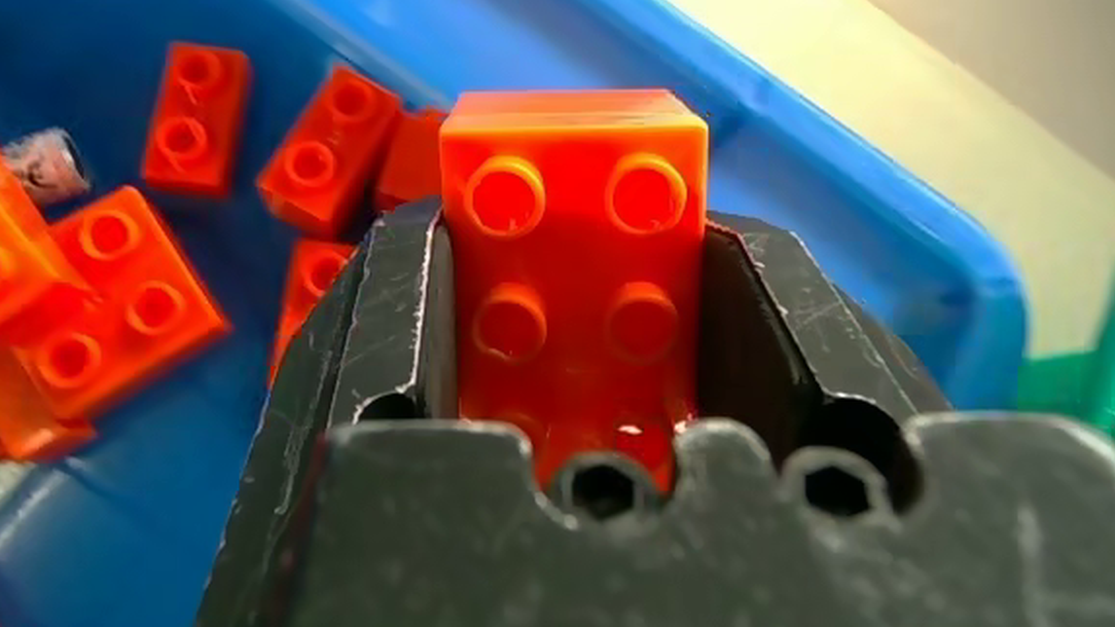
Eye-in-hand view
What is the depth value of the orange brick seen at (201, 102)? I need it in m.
Roughly 0.162 metres

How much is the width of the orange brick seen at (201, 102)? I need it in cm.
Roughly 1.7 centimetres

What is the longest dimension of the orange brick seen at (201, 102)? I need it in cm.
Roughly 3.2 centimetres

